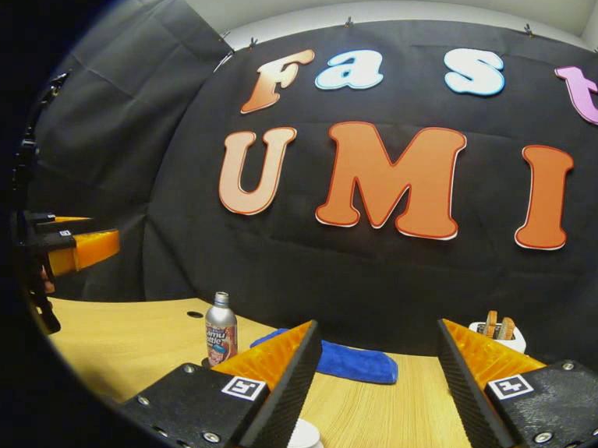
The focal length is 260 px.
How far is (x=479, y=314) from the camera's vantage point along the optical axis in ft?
1.411

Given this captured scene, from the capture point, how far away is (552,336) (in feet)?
1.000

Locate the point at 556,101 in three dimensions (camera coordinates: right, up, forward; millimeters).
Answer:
(659, 396, 312)

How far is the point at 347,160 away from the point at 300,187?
0.491 ft

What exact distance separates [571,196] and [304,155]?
27.82 inches

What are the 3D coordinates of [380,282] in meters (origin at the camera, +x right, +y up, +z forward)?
(0.188, -0.160, 0.554)

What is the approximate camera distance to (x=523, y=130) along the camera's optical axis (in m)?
0.369

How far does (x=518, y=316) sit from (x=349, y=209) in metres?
0.518

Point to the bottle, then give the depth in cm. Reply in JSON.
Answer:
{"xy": [221, 331], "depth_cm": 40.6}

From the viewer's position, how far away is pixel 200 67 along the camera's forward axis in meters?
1.035

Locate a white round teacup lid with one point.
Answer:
(302, 439)

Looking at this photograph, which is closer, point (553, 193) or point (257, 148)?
point (553, 193)

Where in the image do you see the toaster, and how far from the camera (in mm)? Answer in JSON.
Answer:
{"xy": [499, 333], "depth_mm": 329}

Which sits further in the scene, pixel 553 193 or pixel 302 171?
pixel 302 171

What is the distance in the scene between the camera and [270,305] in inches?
27.56

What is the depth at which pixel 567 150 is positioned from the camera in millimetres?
301

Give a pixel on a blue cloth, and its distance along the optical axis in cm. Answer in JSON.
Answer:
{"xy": [351, 365], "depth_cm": 47.4}

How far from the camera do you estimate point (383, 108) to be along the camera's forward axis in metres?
0.571

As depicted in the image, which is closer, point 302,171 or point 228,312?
point 228,312

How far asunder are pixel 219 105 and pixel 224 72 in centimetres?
29.3

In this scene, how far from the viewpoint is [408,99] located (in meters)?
0.539
